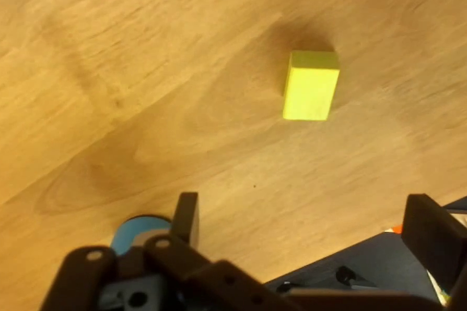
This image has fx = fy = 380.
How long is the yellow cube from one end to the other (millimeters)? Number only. 43
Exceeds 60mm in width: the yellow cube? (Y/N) N
